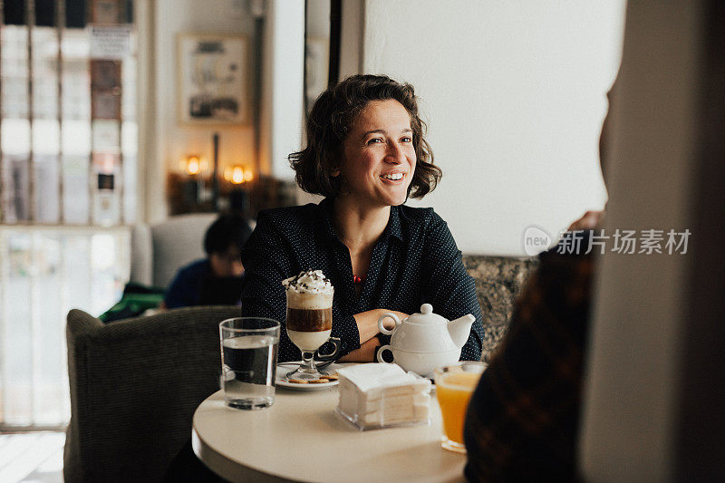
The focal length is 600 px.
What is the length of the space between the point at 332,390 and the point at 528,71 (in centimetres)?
142

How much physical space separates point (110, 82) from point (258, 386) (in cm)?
444

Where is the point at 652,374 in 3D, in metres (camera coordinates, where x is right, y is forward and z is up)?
(0.15, 0.31, -0.07)

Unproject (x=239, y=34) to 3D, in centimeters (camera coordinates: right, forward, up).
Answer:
(-99, 484, 167)

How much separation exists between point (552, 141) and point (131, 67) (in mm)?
3833

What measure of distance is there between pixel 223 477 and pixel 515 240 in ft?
4.93

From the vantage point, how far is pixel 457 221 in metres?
2.06

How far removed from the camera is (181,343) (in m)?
1.47

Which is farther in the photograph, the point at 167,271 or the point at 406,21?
the point at 167,271

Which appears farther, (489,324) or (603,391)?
(489,324)

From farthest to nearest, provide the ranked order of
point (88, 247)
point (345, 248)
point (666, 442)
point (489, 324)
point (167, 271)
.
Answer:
point (88, 247), point (167, 271), point (489, 324), point (345, 248), point (666, 442)

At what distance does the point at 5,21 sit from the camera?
14.9 ft

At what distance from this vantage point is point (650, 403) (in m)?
0.31

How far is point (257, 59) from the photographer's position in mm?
4910

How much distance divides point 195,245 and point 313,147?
2.36 meters

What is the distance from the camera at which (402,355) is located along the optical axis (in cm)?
110

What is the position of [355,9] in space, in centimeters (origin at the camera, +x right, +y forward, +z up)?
(-2, 198, 77)

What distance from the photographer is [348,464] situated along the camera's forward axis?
0.76 meters

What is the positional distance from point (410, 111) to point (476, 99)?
40 centimetres

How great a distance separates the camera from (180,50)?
4770 mm

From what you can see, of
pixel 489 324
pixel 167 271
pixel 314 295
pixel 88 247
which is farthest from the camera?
pixel 88 247

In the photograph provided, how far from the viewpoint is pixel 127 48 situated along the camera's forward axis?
4.74 meters

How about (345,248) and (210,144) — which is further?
(210,144)
